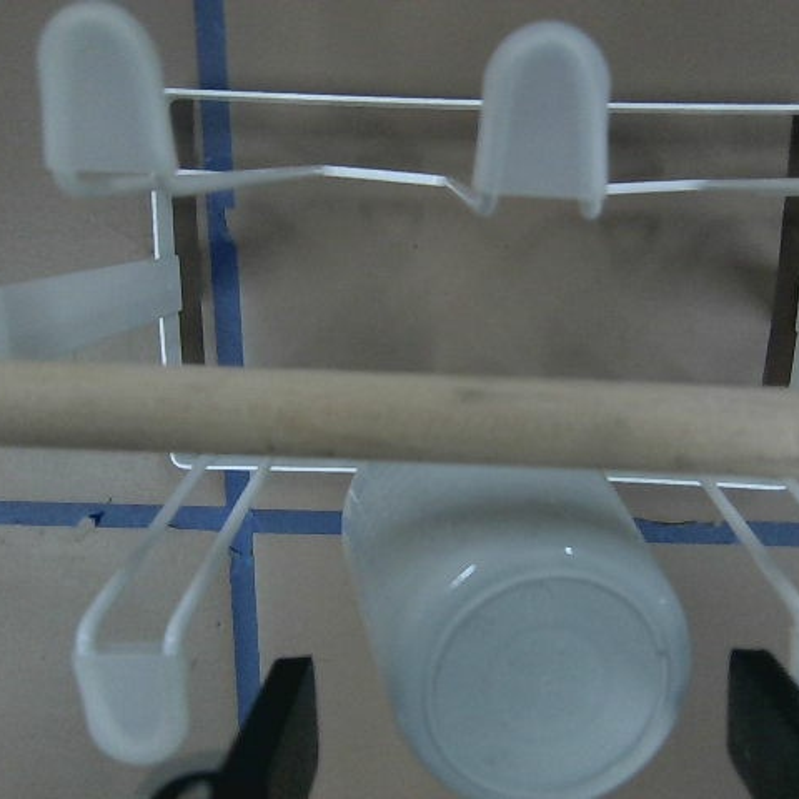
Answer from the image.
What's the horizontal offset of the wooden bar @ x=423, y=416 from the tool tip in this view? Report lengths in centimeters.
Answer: 1.7 cm to the left
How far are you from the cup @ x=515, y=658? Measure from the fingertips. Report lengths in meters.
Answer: 0.025 m
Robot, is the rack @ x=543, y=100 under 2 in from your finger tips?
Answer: no
